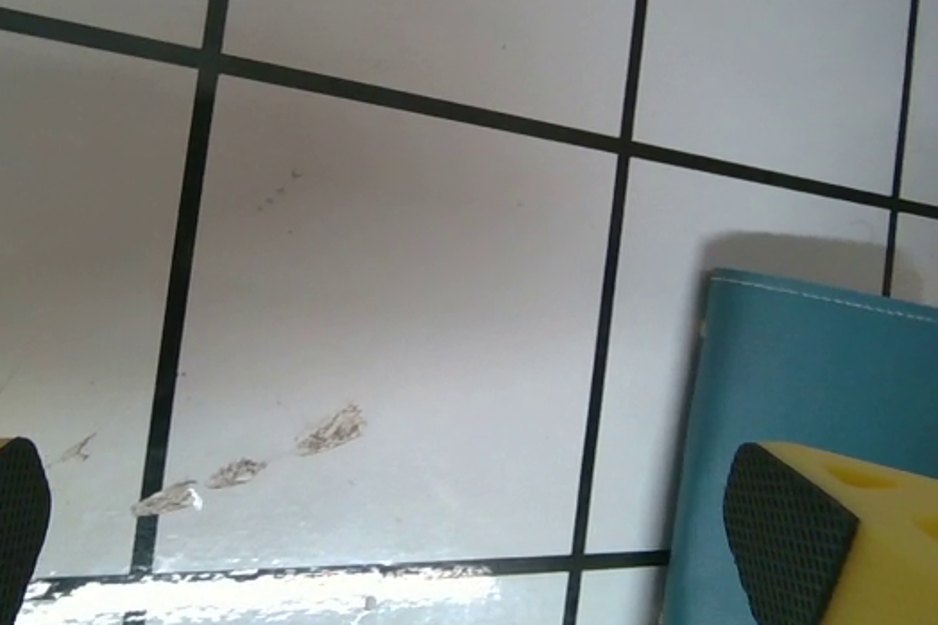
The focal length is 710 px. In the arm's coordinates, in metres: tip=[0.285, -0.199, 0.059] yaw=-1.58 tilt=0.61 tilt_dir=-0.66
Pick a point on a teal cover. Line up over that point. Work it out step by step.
Teal cover: pixel (835, 369)
Where the gripper would land: (284, 390)
Error right in the picture ≈ 0.134 m
Error up in the picture ≈ -0.003 m
Picture right, in the arm's axes = (cos(yaw), sin(yaw)) = (cos(-1.58), sin(-1.58)) = (-0.009, -1.000)
Picture up, in the arm's axes = (-sin(yaw), cos(yaw)) = (1.000, -0.009)
Move = error right * picture right + error up * picture up = 0.134 * (-0.009, -1.000) + (-0.003) * (1.000, -0.009) = (-0.004, -0.134) m
New position = tip + move = (0.285, -0.199) + (-0.004, -0.134) = (0.281, -0.333) m
Length of the move = sqrt((-0.004)^2 + (-0.134)^2) = 0.134 m
Lined up already (within 0.02 m)? 0.134 >= 0.02, so no
